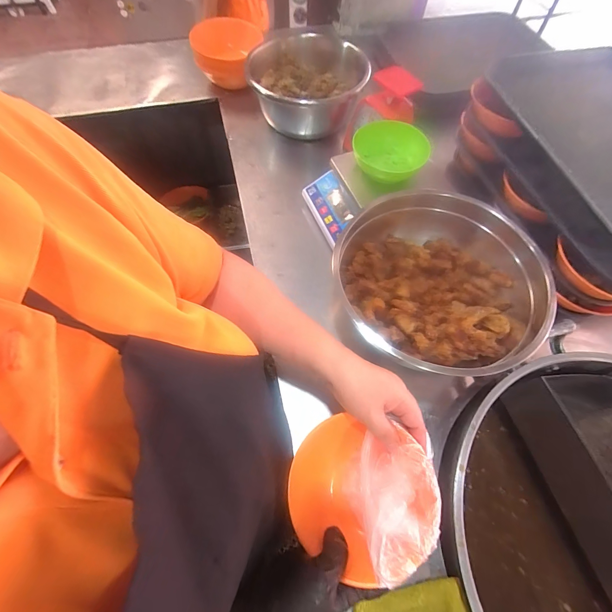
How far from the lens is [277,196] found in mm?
688

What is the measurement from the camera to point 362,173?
578 mm

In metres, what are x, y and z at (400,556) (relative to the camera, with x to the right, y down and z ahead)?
(0.085, 0.225, 0.279)

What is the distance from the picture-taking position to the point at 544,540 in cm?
51.6

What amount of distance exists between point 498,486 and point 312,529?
40.5 cm

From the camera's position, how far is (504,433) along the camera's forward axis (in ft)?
1.969

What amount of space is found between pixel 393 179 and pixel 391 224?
8.0cm

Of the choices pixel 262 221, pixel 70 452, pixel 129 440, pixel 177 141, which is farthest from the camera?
pixel 177 141

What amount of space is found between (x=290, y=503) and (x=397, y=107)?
28.77 inches

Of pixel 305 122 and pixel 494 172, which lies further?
pixel 305 122

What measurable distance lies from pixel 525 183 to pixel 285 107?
1.619 feet

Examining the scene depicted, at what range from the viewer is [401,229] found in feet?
1.828

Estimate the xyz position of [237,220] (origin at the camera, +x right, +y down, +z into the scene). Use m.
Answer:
(-0.310, -0.390, 1.421)

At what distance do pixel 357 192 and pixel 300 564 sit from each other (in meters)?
0.547

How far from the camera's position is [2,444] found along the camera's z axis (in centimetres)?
15.0

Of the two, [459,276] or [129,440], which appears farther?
[459,276]

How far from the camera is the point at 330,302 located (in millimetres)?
578

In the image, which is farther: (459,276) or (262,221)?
(262,221)

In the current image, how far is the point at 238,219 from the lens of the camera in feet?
4.654

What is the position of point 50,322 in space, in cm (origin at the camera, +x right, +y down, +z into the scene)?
(-12.7, 0.8, 15.5)

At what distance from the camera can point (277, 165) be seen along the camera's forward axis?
0.753m

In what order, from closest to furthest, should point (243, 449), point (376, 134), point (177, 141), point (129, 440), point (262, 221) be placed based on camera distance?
1. point (129, 440)
2. point (243, 449)
3. point (376, 134)
4. point (262, 221)
5. point (177, 141)

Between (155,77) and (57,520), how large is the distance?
1.076 metres
